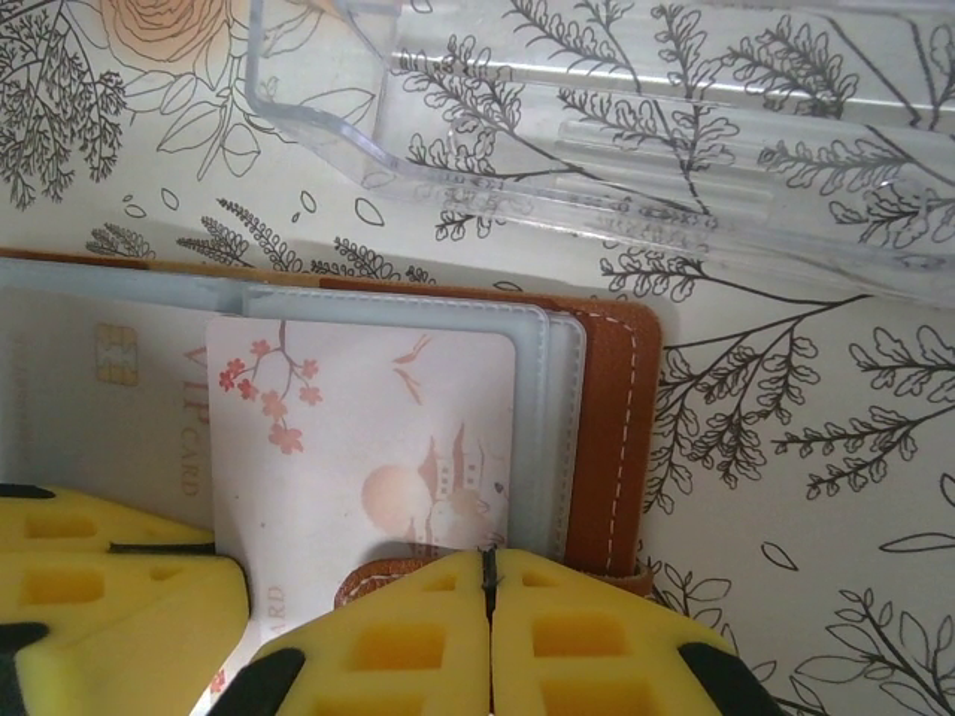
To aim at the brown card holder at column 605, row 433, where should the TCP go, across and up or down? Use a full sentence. Relative to where the gripper currently aims, the brown card holder at column 605, row 433 lies 18 millimetres right and 24 millimetres up.
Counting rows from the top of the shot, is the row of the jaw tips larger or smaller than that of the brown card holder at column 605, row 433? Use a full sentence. The row number is larger for the jaw tips.
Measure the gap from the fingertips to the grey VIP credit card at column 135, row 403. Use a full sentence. The distance from the fingertips to the grey VIP credit card at column 135, row 403 is 77 millimetres.
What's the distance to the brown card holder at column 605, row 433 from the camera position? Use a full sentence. The brown card holder at column 605, row 433 is at a depth of 89 millimetres.
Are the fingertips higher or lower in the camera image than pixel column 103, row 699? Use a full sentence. In the camera image, the fingertips appear higher than pixel column 103, row 699.
